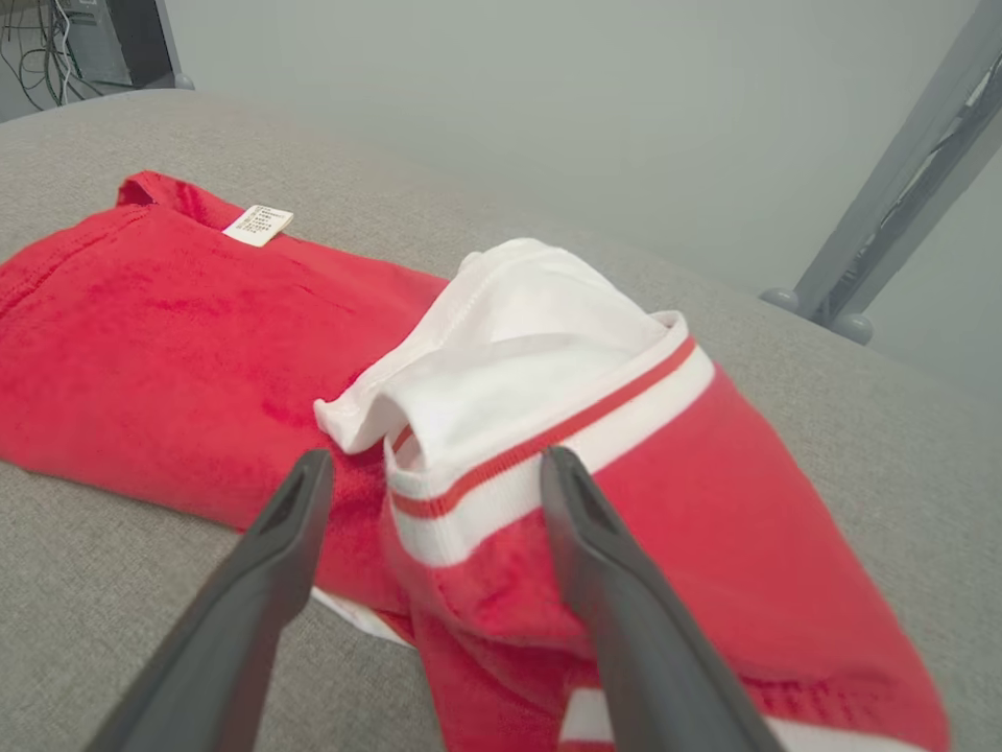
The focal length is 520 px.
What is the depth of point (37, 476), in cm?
19.2
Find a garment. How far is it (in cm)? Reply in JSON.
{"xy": [130, 363], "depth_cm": 20.7}
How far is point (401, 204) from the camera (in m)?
0.35
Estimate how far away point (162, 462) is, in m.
0.17
